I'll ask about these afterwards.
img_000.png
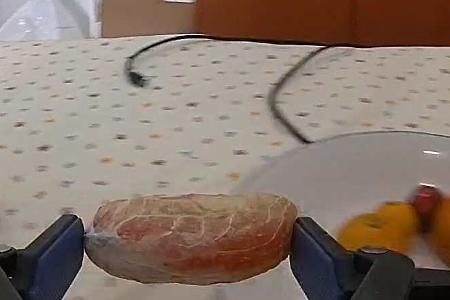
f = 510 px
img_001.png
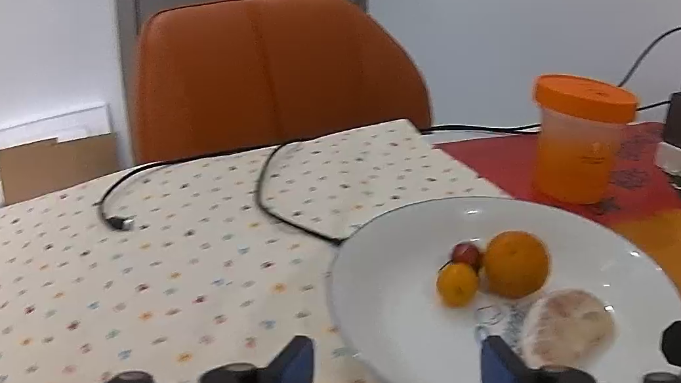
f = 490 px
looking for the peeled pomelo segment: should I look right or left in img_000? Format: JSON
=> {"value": "left"}
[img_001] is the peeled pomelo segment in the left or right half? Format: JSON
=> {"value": "right"}
